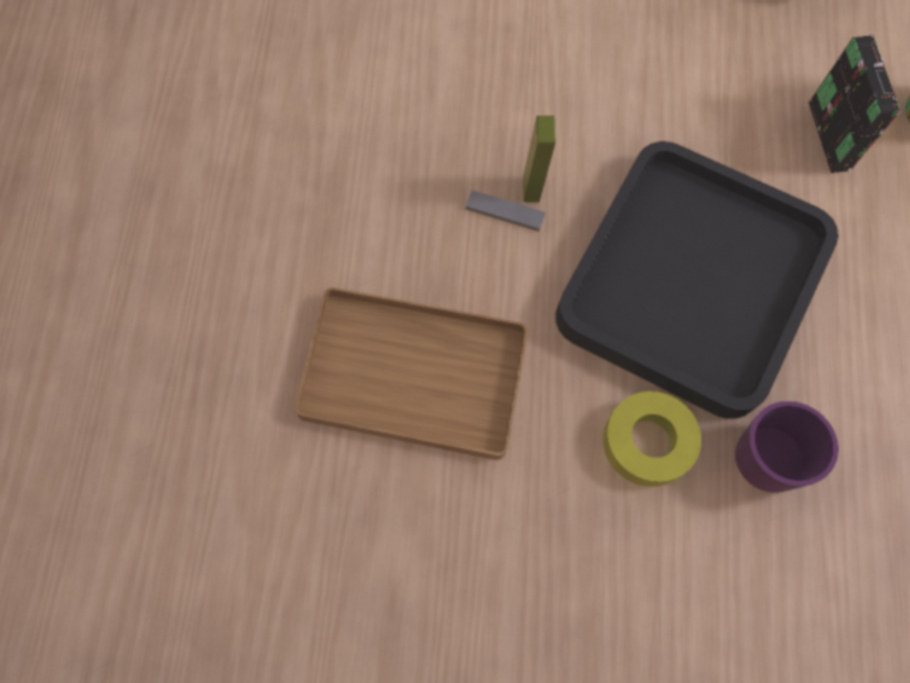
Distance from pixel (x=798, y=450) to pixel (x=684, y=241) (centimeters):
17.7
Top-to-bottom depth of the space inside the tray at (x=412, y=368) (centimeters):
1.3
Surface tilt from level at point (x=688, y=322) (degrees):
0
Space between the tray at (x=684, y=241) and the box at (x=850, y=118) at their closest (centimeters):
5.0
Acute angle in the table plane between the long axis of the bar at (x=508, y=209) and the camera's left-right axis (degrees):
18
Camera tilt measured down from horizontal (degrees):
69
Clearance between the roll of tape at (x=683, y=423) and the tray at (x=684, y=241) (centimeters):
1.0
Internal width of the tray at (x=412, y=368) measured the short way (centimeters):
10.0
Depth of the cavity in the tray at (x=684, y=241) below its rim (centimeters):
1.5
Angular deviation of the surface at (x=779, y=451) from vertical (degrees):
90
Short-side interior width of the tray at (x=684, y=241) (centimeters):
14.4
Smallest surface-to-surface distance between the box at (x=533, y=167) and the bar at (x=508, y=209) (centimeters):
0.5
